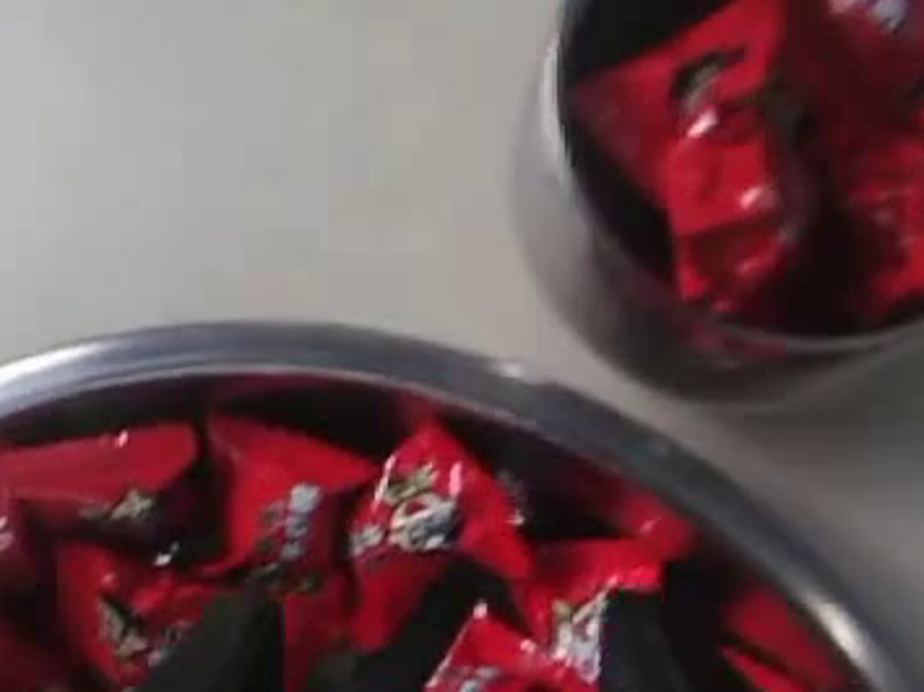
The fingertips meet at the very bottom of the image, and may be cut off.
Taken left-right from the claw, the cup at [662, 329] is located 29 mm right.
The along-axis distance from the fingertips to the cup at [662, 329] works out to 56 mm.
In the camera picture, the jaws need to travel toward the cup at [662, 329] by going up.
